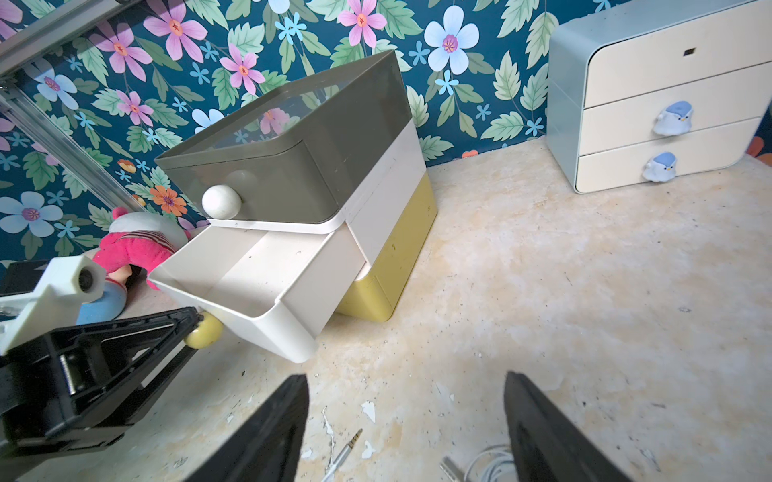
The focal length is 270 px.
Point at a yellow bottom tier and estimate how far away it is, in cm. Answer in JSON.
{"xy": [371, 298], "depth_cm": 28.5}
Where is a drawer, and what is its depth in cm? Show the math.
Position in the image: (644, 64)
Edges: (671, 26), (686, 82)
Apparent size = sqrt((686 - 671)^2 + (82 - 26)^2) = 58 px
Actual size: about 5.6 cm
Distance from the camera = focal length * actual size / apparent size = 270 * 5.6 / 58 = 26.1 cm
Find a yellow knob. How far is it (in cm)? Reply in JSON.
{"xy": [207, 332], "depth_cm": 22.7}
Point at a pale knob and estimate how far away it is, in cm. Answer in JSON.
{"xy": [221, 201], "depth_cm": 23.0}
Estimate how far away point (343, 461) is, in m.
0.23
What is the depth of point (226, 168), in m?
0.23
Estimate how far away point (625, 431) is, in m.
0.19
